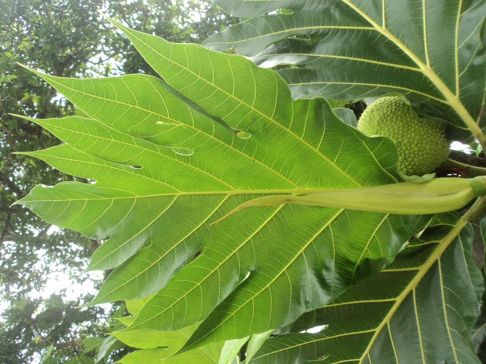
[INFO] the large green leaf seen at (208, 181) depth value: 63.8 centimetres
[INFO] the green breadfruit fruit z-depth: 65.8 centimetres
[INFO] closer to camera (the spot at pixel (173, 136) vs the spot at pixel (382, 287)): the spot at pixel (173, 136)
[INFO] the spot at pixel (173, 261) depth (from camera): 66.0 centimetres
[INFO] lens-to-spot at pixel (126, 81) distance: 54.0 centimetres
